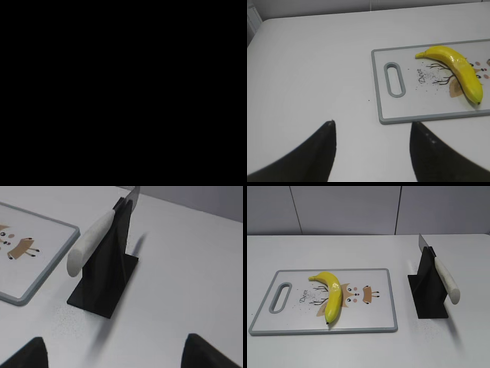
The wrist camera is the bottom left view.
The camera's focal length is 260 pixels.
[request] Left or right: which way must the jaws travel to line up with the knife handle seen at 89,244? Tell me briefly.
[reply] Confirmed: left.
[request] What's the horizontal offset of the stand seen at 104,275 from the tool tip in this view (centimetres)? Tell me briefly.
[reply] Looks like 1.4 cm to the left.
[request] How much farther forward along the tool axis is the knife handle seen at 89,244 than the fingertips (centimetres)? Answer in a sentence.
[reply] The knife handle seen at 89,244 is 20.4 cm ahead.
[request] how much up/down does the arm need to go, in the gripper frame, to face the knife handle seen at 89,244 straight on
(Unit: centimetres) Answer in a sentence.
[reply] Offset is 1.1 cm up.
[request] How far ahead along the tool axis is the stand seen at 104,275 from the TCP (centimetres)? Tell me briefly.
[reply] Approximately 28.3 cm.
